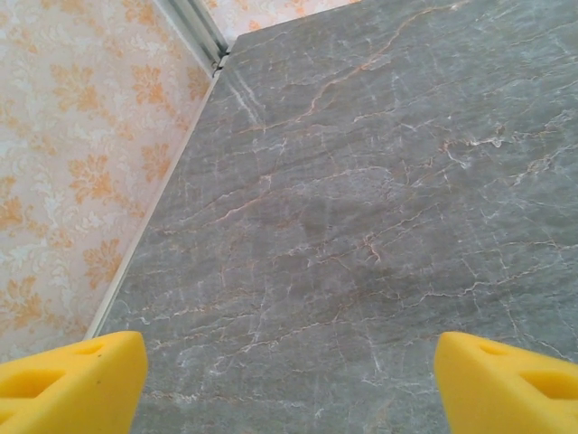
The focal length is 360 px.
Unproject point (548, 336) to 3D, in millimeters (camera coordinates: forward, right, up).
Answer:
(173, 130, -59)

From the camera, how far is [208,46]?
19.63 inches

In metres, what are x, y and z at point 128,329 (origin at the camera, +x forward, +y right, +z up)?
(0.293, -0.130, -0.093)

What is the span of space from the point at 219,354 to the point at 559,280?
0.682ft

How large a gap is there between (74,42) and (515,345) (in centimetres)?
45.2

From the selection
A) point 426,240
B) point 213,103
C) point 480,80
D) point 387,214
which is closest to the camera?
point 426,240

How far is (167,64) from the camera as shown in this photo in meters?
0.466

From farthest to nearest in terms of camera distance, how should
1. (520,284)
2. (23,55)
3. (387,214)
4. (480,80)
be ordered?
1. (23,55)
2. (480,80)
3. (387,214)
4. (520,284)

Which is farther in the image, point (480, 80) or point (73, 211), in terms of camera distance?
point (73, 211)

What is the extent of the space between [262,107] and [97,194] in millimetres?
205

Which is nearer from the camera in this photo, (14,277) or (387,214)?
(387,214)

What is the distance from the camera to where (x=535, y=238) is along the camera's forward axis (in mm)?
198

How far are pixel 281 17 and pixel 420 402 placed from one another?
1.481 ft

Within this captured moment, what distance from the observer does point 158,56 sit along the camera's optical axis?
1.484 feet

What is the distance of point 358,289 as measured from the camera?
227 millimetres

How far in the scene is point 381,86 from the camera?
0.311m

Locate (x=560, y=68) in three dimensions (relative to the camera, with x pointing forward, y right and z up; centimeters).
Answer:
(24.5, 19.2, 10.4)

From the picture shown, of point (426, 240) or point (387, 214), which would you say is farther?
point (387, 214)

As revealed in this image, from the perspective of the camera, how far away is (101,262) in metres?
0.395

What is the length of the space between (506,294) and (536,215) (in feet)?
0.169

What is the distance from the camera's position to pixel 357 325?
0.710 feet

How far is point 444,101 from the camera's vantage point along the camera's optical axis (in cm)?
27.3

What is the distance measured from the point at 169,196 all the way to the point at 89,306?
0.503 ft
